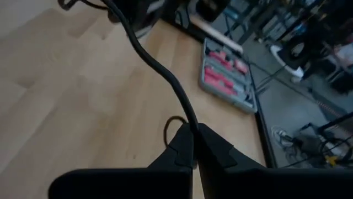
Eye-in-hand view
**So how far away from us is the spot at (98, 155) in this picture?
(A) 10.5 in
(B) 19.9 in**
A

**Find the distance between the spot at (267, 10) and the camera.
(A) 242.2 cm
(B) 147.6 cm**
A

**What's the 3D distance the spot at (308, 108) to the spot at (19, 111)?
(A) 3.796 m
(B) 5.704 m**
A

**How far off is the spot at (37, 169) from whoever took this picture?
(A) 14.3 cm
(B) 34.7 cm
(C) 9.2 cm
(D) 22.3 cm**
D

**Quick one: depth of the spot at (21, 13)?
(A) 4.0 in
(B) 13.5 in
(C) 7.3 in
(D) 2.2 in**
B

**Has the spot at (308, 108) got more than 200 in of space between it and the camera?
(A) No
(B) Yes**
A

